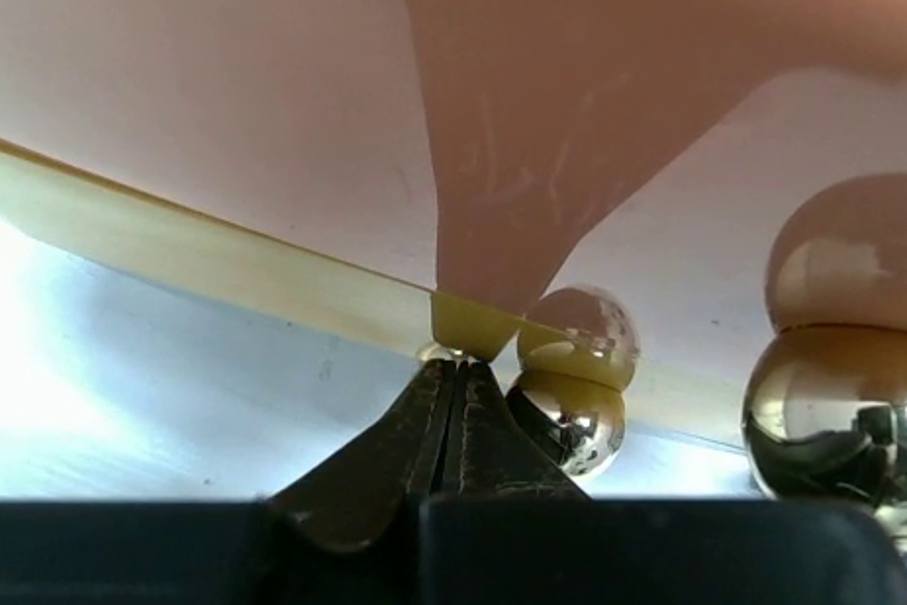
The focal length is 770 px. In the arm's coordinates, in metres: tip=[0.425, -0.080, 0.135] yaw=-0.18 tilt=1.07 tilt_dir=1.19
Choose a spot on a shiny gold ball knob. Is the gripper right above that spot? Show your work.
Shiny gold ball knob: at (880, 421)
Where the gripper would land: (457, 379)
Offset right in the image: about 0.011 m
Offset up in the image: about -0.007 m
Image right, in the arm's axes = (cos(yaw), sin(yaw)) = (cos(-0.18), sin(-0.18)) = (0.984, -0.179)
Image up, in the arm's axes = (-sin(yaw), cos(yaw)) = (0.179, 0.984)
Move = offset right * image right + offset up * image up = 0.011 * (0.984, -0.179) + (-0.007) * (0.179, 0.984) = (0.010, -0.009) m
New position = tip + move = (0.425, -0.080) + (0.010, -0.009) = (0.435, -0.089) m
Length of the move = sqrt(0.010^2 + (-0.009)^2) = 0.013 m
Lined up (within 0.02 m)? 0.013 < 0.02, so yes
